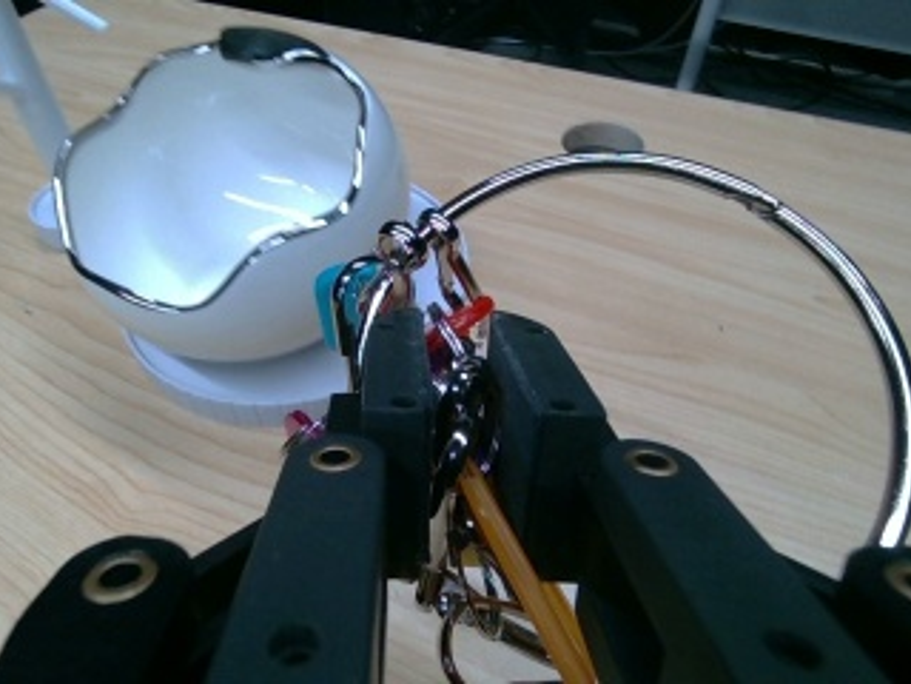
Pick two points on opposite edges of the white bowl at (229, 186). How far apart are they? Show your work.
True size ≈ 12.2 cm
Opposite edges: (111, 314), (361, 81)
Size in pixels = sqrt((361 - 111)^2 + (314 - 81)^2) = 342 px
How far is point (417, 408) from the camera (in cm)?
7.9
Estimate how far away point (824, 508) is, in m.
0.22
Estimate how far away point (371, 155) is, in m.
0.21
